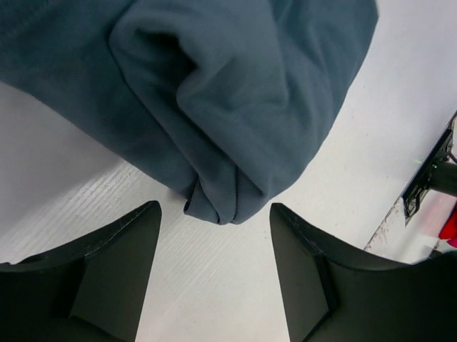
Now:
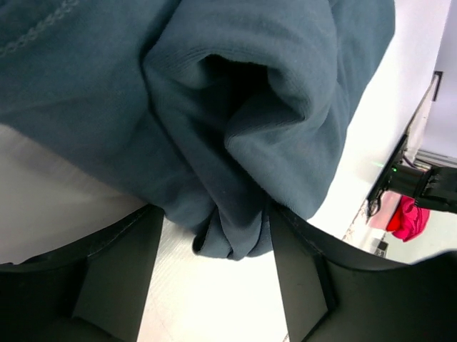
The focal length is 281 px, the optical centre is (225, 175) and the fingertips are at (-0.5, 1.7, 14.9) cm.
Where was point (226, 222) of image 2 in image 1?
[203, 183]
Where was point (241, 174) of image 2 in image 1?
[202, 134]
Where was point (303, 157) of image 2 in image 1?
[269, 126]
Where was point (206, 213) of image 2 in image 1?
[190, 178]
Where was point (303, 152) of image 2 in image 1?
[268, 121]
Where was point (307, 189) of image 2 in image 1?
[280, 158]
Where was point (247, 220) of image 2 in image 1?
[220, 181]
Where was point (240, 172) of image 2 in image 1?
[200, 131]
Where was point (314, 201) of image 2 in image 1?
[290, 170]
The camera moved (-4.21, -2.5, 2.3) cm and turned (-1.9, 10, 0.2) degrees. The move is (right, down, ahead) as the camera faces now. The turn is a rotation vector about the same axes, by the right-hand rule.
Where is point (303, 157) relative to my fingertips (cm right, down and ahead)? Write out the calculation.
In image 1: (269, 126)
Lens distortion: small
Corrected for the turn = (269, 126) rotated by (1.9, -10, -0.2) degrees = (220, 117)
Disparity in x = 220 − 303 = -83 px
Pixels from centre = 220 − 225 = -5 px
Depth = (focal length × move right − pixels from centre × move ahead) / disparity = (281 × (-4.21) − (-5) × 2.3) / (-83) = (-1183.01 − (-11.5)) / (-83) = -1171.51 / (-83) = 14.1 cm
Right of the camera = (x − centre x) × depth / focal length = (303 − 225) × 14.1 / 281 = 3.9 cm
Down from the camera = (y − centre y) × depth / focal length = (157 − 175) × 14.1 / 281 = -0.9 cm
From the fingertips = (right, down, depth) − fingertips = (3.9, -0.9, 14.1) − (-0.5, 1.7, 14.9) = (4.4, -2.6, -0.8) cm
Is that point where the fingertips would close? no
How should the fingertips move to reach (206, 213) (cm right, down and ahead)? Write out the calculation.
In image 1: (190, 178)
Lens distortion: small
Corrected for the turn = (190, 178) rotated by (1.9, -10, -0.2) degrees = (139, 169)
Disparity in x = 139 − 206 = -67 px
Pixels from centre = 139 − 225 = -86 px
Depth = (focal length × move right − pixels from centre × move ahead) / disparity = (281 × (-4.21) − (-86) × 2.3) / (-67) = (-1183.01 − (-197.8)) / (-67) = -985.21 / (-67) = 14.7 cm
Right of the camera = (x − centre x) × depth / focal length = (206 − 225) × 14.7 / 281 = -1.0 cm
Down from the camera = (y − centre y) × depth / focal length = (213 − 175) × 14.7 / 281 = 2.0 cm
From the fingertips = (right, down, depth) − fingertips = (-1.0, 2.0, 14.7) − (-0.5, 1.7, 14.9) = (-0.5, 0.3, -0.2) cm
Is that point where the fingertips would close? yes
